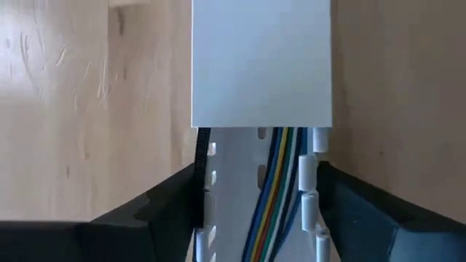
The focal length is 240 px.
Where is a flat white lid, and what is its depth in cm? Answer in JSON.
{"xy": [261, 61], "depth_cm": 8.5}
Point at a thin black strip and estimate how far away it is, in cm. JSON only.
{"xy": [202, 172], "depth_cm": 9.5}
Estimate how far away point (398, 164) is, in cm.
12.6
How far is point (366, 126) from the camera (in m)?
0.129
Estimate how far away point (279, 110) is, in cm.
8.5
